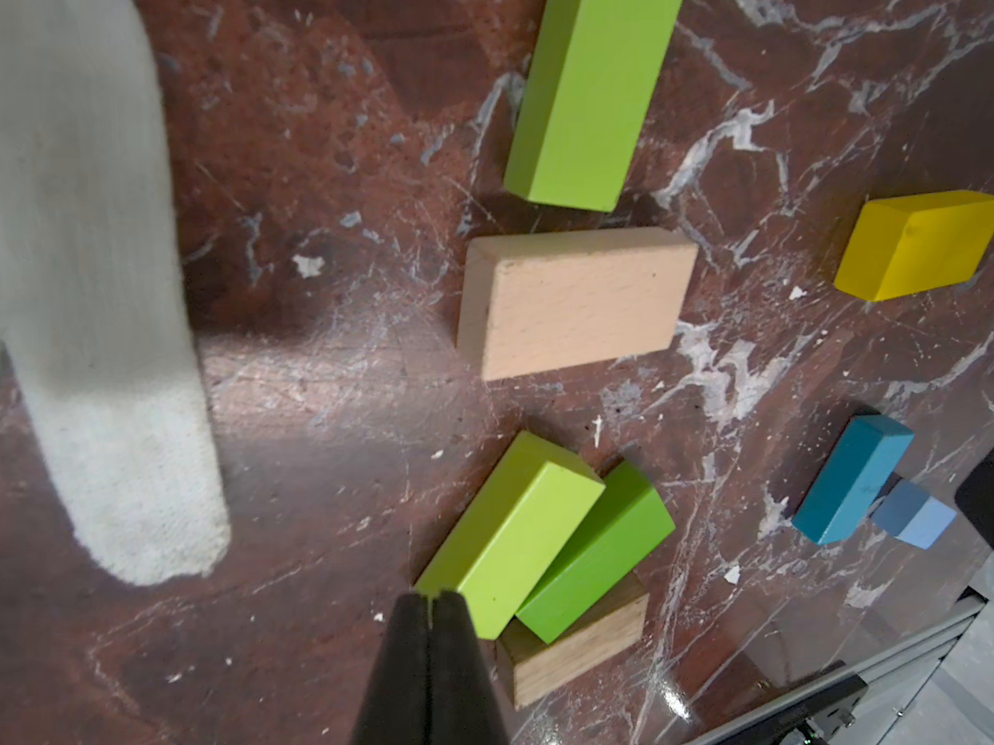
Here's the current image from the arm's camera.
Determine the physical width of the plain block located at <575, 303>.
3.2 cm
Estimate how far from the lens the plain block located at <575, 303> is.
12.8 cm
